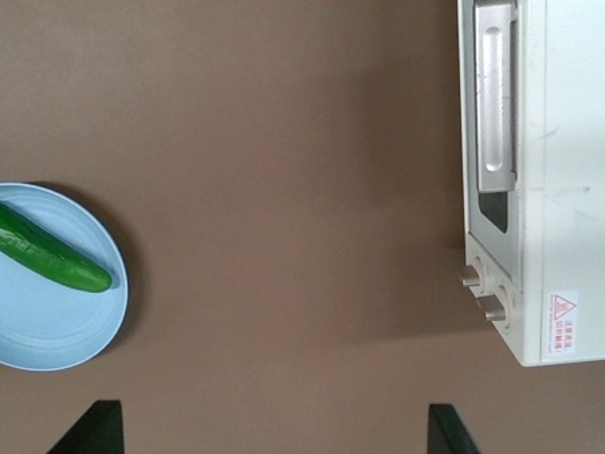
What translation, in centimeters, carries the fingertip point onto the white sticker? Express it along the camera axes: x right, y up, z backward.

(19.7, -0.7, -23.7)

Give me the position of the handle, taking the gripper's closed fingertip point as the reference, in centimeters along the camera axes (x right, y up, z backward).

(13.0, 19.5, -19.3)

